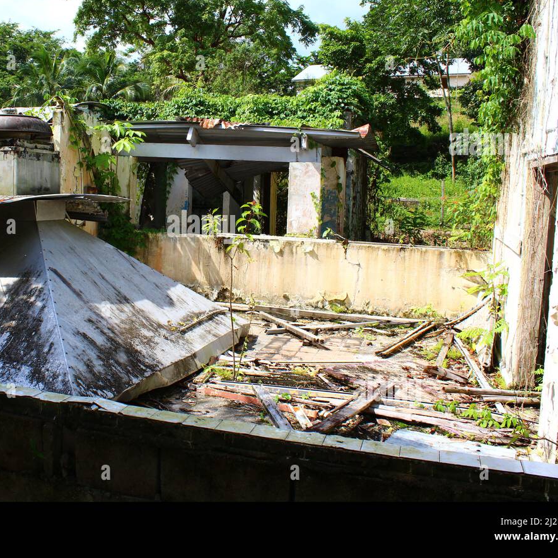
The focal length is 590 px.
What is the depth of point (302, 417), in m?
6.529
